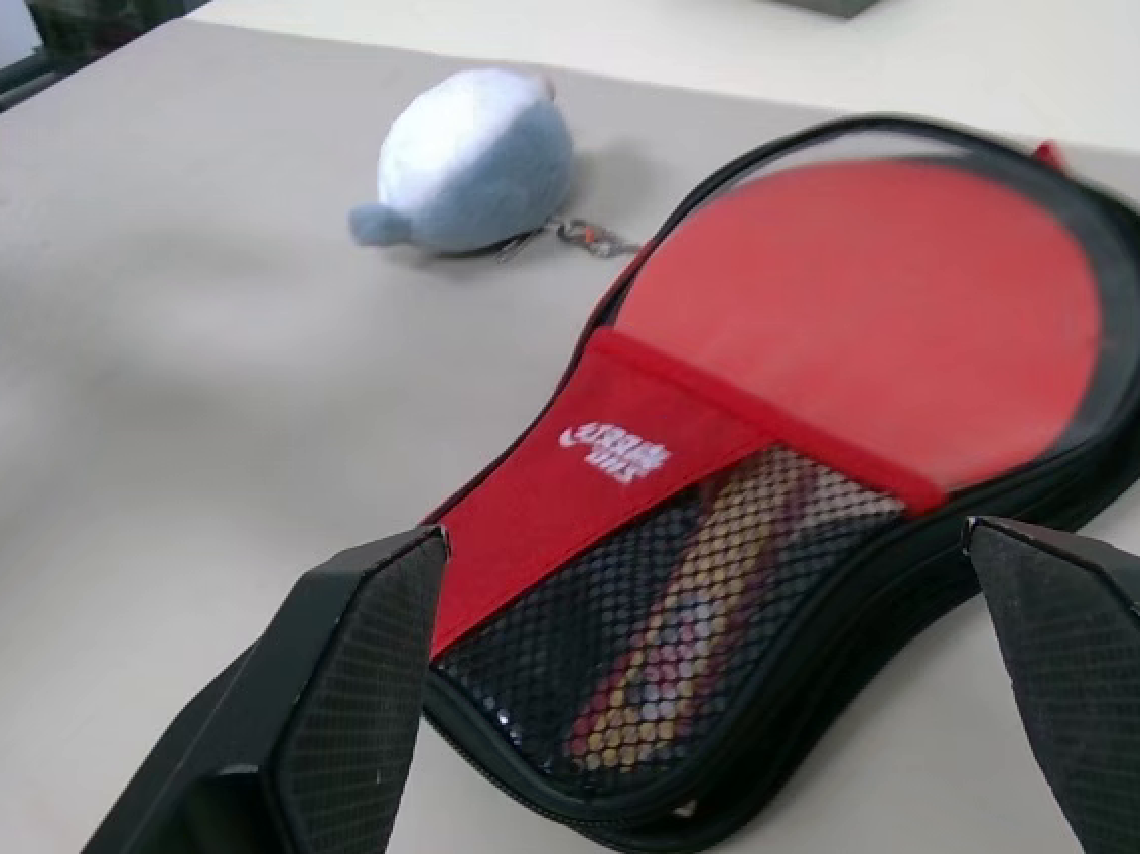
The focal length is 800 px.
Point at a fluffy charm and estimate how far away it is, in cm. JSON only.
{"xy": [476, 160], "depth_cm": 30.6}
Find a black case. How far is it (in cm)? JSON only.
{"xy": [850, 599], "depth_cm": 20.2}
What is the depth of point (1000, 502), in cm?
21.5
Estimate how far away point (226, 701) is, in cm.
6.4
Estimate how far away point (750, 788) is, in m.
0.19
